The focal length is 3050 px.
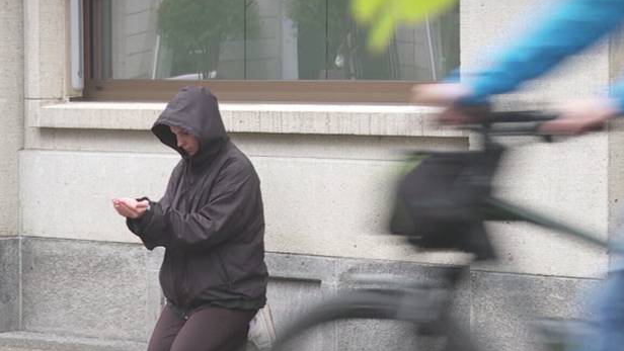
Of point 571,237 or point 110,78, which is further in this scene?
point 110,78

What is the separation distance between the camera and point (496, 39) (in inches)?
583

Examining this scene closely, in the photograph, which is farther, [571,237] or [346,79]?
[346,79]

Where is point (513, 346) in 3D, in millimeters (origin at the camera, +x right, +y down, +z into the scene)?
(502, 427, 7611)

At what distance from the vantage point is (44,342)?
18.0 m

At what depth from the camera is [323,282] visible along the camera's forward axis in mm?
16295

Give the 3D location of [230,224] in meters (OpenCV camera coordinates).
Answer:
(-0.41, 0.24, 15.31)

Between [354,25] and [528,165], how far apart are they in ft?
35.3

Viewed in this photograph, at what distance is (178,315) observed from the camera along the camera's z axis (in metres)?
15.8

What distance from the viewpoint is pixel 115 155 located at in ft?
58.7

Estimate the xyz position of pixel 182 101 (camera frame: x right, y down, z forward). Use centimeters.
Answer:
(-66, -38, 1564)

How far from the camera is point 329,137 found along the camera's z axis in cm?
1624

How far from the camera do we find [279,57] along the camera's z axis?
1796 centimetres

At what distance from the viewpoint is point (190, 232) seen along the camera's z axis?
49.7 feet

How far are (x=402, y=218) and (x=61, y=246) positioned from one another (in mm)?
12160

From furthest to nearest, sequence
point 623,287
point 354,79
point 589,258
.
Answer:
point 354,79, point 589,258, point 623,287

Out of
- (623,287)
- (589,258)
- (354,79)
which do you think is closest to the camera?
(623,287)

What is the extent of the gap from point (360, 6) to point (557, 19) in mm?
2573

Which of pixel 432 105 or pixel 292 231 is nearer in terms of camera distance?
pixel 432 105

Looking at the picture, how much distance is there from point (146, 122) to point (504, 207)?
11456 mm

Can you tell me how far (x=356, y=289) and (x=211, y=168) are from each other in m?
9.23

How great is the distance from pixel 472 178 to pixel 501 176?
0.12 meters

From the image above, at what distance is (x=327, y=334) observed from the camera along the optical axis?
6557mm
